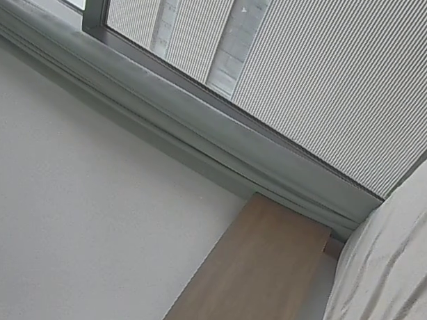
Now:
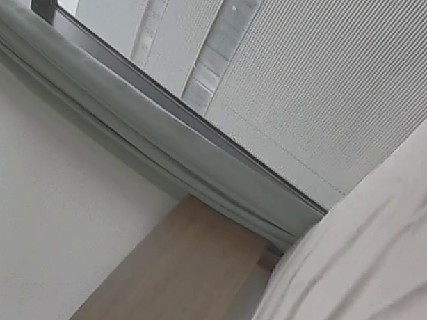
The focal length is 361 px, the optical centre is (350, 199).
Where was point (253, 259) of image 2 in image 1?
[320, 246]
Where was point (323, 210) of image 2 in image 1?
[379, 196]
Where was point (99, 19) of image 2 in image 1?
[153, 38]
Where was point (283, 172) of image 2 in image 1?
[341, 164]
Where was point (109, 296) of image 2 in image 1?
[201, 288]
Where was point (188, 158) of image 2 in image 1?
[255, 159]
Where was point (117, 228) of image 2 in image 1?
[197, 228]
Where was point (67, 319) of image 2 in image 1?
[163, 313]
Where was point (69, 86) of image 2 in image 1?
[132, 102]
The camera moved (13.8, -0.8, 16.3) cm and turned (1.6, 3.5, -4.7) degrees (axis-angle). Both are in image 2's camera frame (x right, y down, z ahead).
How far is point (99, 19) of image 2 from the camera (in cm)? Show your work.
Same point in image 1: (153, 38)
Lens distortion: too large to triangulate
Depth by eye ≈ 124.1 cm
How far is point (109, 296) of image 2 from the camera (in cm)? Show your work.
Same point in image 1: (201, 288)
Lens distortion: too large to triangulate
Depth by eye ≈ 98.8 cm
